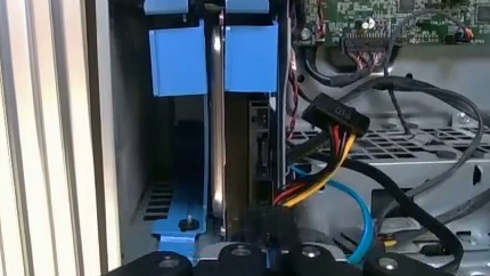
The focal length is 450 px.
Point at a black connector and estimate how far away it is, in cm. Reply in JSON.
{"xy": [326, 112], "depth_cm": 17.9}
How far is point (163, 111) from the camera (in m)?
0.32
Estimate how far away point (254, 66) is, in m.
0.18
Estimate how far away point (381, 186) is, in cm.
25.0
